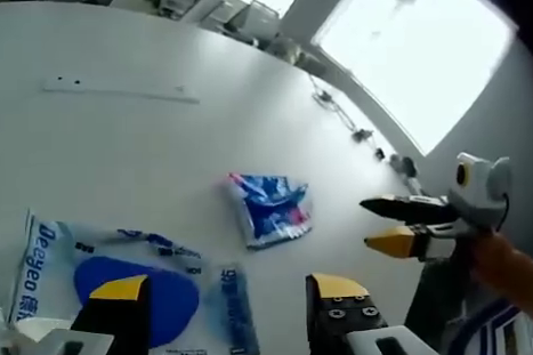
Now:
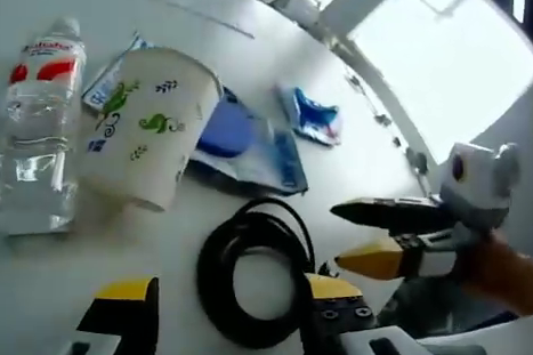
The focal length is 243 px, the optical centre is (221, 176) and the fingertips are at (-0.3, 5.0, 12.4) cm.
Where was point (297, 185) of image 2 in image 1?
[247, 351]
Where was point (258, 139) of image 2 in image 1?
[203, 297]
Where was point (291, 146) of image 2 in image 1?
[242, 296]
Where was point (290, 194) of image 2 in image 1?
out of view
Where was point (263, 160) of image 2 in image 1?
[208, 328]
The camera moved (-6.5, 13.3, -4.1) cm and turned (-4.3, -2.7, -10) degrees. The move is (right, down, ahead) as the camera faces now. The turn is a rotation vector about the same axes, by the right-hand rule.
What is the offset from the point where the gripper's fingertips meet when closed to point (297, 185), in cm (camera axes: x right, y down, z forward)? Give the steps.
In image 1: (247, 351)
Lens distortion: too large to triangulate
Depth by eye ~ 22.0 cm
Right of the camera ~ 7.1 cm
Down from the camera ~ 0.8 cm
Offset = (right, down, depth) - fingertips = (7.1, 0.8, 22.0) - (-0.3, 5.0, 12.4) = (7.4, -4.2, 9.6) cm
Would the fingertips close on that exact spot? no
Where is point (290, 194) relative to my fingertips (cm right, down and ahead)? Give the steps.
In image 1: out of view, so can't triangulate
Depth by eye ~ 22.2 cm
Right of the camera = (x - centre x) * depth / focal length = (290 - 221) * 22.2 / 243 = 6.3 cm
Down from the camera = (y - centre y) * depth / focal length = (194 - 176) * 22.2 / 243 = 1.6 cm
Offset = (right, down, depth) - fingertips = (6.3, 1.6, 22.2) - (-0.3, 5.0, 12.4) = (6.6, -3.4, 9.8) cm
Would the fingertips close on that exact spot? no
